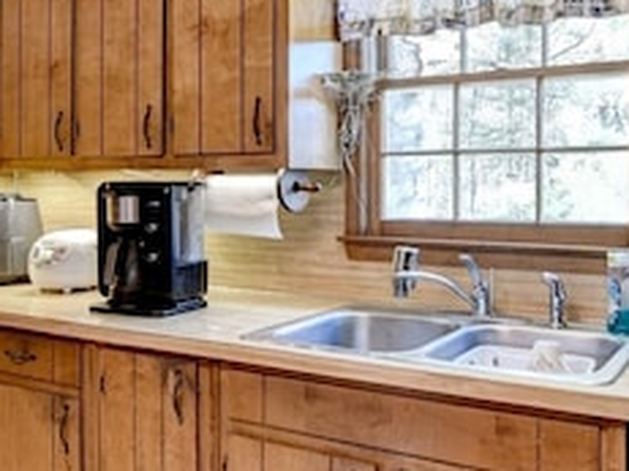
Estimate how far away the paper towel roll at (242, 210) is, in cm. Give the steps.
Endpoints: (202, 206), (280, 206)
True size: about 23.7 cm
Size in pixels = 280 - 202 = 78 px
Focal length: about 800 px
Distance from the camera = focal length * true size / size in pixels = 800 * 23.7 / 78 = 243.1 cm
